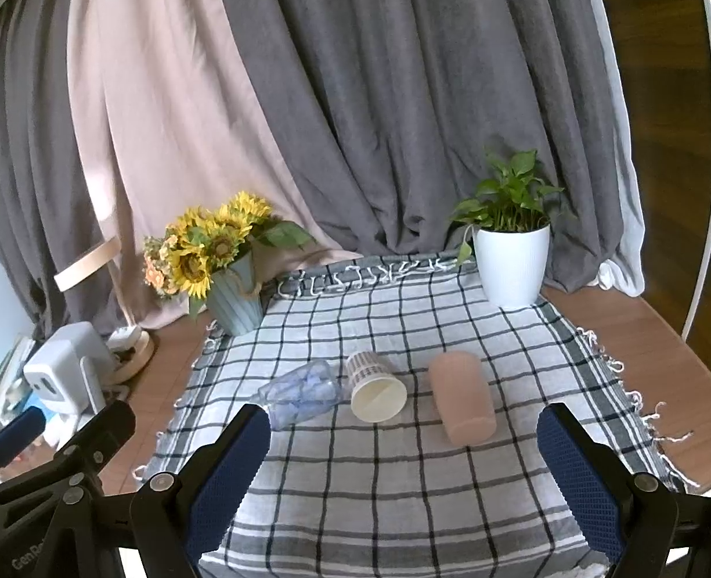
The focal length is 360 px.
<question>Please determine how far apart the point at 354,139 and the counter at 678,388 are.
a. 14 centimetres b. 68 centimetres c. 40 centimetres d. 24 centimetres</question>
<answer>b</answer>
<question>Say whether the point at 354,139 sits closer to the lens than the counter at 678,388 does.
a. Yes b. No</question>
<answer>b</answer>
<question>How far do you reckon the point at 418,463 is from the point at 172,355?
a. 59 centimetres b. 33 centimetres</question>
<answer>a</answer>
<question>Along the viewing direction, how far away is the point at 172,355?
a. 70 centimetres b. 40 centimetres c. 13 centimetres d. 22 centimetres</question>
<answer>a</answer>
<question>How far from the point at 657,68 is the point at 388,110?
a. 12 centimetres b. 50 centimetres c. 25 centimetres</question>
<answer>b</answer>
